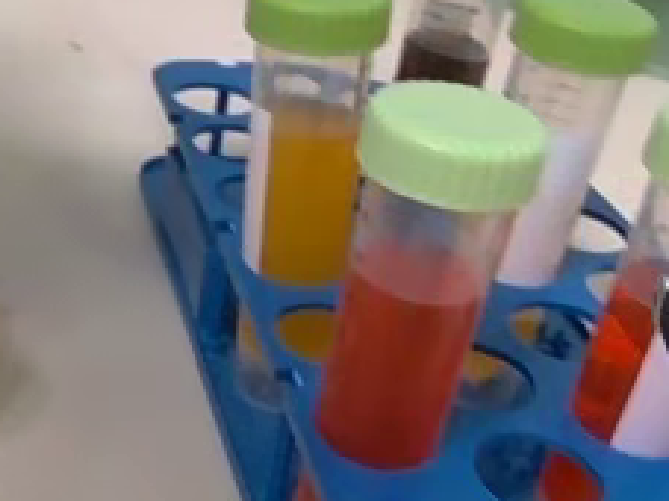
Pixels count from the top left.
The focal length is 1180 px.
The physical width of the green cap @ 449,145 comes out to 3.0 centimeters.
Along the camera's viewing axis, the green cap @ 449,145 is 19.6 centimeters out.
